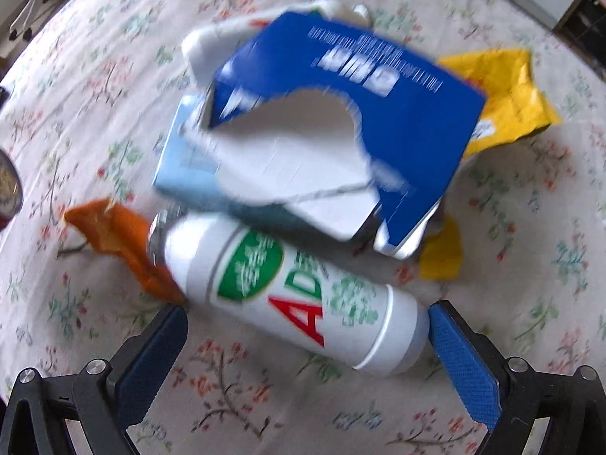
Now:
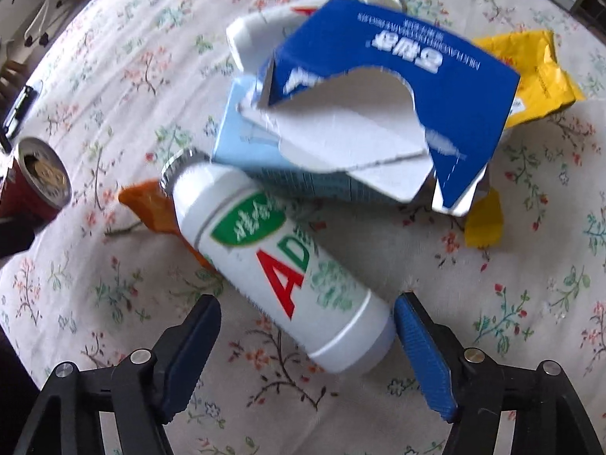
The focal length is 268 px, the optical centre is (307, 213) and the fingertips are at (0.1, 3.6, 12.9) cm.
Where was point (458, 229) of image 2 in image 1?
[413, 260]
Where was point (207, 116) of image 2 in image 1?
[158, 133]
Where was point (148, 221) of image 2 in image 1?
[94, 241]
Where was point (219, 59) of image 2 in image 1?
[176, 72]
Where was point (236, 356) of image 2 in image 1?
[180, 381]
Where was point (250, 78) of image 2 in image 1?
[198, 96]
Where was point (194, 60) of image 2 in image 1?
[153, 72]
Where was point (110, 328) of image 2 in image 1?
[62, 344]
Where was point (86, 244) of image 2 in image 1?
[40, 258]
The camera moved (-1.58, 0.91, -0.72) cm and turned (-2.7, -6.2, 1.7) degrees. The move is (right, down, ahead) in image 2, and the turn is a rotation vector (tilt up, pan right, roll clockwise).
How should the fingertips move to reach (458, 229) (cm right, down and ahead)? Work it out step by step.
In image 1: (413, 260)
Lens distortion: too large to triangulate
Estimated depth ≈ 14.3 cm
Right of the camera ≈ 9.1 cm
Down from the camera ≈ 0.9 cm
Offset = (right, down, depth) − fingertips = (9.1, 0.9, 14.3) − (0.1, 3.6, 12.9) = (9.0, -2.7, 1.4) cm
Between the fingers? no
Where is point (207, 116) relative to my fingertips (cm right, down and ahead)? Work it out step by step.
In image 1: (158, 133)
Lens distortion: too large to triangulate
Estimated depth ≈ 17.0 cm
Right of the camera ≈ -7.0 cm
Down from the camera ≈ -6.8 cm
Offset = (right, down, depth) − fingertips = (-7.0, -6.8, 17.0) − (0.1, 3.6, 12.9) = (-7.1, -10.4, 4.1) cm
Between the fingers? no
